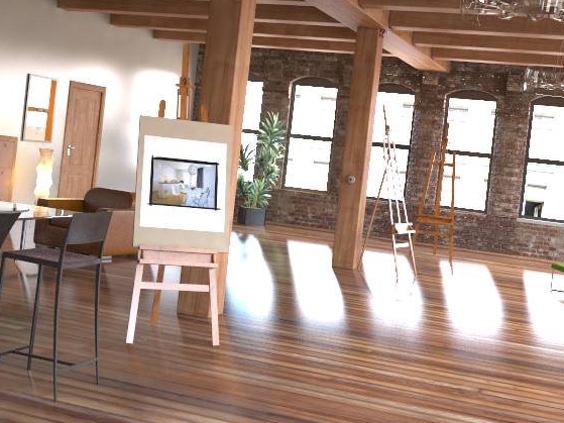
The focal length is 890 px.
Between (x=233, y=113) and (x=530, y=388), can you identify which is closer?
(x=530, y=388)

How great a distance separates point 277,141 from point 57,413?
461 inches

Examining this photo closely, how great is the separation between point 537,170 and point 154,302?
10.2 meters

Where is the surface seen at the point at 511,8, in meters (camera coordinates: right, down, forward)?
(1.24, -1.09, 4.76)

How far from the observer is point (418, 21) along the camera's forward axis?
11.1 m

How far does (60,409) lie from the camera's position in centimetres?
460

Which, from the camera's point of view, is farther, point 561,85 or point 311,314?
point 561,85

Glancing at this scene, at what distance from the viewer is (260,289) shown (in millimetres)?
9097

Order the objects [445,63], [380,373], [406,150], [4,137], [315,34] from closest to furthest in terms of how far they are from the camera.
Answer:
1. [380,373]
2. [4,137]
3. [315,34]
4. [445,63]
5. [406,150]

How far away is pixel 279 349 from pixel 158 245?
1.14 metres

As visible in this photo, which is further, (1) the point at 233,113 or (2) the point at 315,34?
(2) the point at 315,34

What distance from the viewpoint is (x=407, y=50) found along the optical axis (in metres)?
13.2

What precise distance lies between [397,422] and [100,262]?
1.87 meters

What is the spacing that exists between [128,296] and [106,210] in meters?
2.15

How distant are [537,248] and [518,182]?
1.18 m

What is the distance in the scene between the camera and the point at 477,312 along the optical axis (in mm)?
9123

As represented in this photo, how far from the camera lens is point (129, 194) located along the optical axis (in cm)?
1051

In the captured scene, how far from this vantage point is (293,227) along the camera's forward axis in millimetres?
16668

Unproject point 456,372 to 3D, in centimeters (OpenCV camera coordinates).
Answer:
(123, 113, 638)

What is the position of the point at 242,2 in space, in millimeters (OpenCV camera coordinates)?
(-318, -1687, 7136)

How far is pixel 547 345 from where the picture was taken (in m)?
7.73

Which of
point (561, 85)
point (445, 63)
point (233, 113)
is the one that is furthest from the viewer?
point (445, 63)

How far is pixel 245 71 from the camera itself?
7371 mm
